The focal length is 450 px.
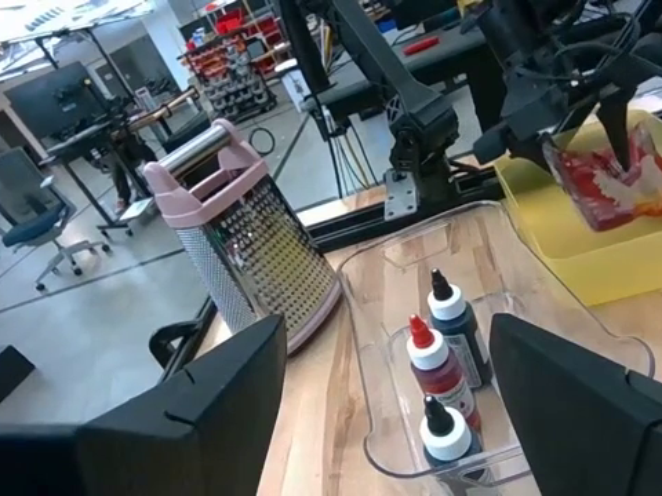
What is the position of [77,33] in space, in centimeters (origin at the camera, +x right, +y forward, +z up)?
(-247.2, 445.8, 209.8)

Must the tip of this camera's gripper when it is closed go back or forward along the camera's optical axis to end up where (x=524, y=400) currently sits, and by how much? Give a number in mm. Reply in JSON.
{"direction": "back", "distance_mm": 21}

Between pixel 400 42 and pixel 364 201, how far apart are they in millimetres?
515

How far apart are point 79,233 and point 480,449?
16.377ft

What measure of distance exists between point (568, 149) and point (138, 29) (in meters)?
5.136

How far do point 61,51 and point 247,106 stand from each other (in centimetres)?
185.5

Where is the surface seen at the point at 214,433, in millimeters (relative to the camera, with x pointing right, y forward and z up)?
(-16, 63, -26)

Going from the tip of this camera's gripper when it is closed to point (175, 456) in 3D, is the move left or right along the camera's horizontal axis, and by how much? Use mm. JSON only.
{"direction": "left", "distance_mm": 33}

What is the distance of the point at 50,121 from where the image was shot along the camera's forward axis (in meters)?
3.774

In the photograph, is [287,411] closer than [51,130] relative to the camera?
Yes

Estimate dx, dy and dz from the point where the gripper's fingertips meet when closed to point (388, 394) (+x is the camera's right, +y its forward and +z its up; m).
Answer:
(0.039, 0.308, -0.118)

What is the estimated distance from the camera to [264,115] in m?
5.330

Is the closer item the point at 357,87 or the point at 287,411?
the point at 287,411

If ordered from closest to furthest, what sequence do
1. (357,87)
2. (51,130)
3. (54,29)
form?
(357,87)
(51,130)
(54,29)

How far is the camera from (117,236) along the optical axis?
4434 millimetres

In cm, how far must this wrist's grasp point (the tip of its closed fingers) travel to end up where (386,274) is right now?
47.1

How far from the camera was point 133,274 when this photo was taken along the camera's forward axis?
3.475 metres

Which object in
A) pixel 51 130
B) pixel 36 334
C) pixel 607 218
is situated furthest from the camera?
pixel 51 130

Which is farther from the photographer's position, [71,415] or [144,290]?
[144,290]

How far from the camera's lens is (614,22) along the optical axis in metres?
0.768

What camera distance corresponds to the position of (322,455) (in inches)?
15.47

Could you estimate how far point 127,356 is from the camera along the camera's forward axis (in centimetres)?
250.4

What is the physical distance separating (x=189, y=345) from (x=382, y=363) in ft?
0.954

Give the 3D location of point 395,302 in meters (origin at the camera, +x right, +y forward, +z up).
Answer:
(0.076, 0.524, -0.064)

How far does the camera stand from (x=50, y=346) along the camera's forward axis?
9.938ft

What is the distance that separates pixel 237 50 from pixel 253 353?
17.985 feet

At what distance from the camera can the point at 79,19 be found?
453.4cm
